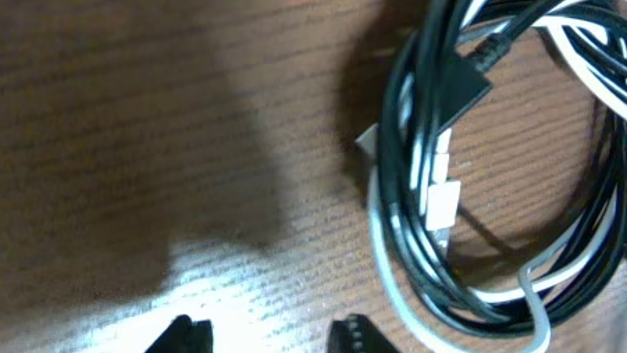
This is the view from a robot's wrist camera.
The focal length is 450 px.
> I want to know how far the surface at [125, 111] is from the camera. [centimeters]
9.4 centimeters
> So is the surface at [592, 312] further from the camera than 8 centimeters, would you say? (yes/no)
Yes
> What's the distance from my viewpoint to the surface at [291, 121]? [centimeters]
11.2 centimeters
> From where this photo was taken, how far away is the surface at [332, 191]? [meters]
0.121 meters
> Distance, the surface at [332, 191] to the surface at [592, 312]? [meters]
0.130 meters
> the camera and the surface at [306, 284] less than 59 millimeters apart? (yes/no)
No
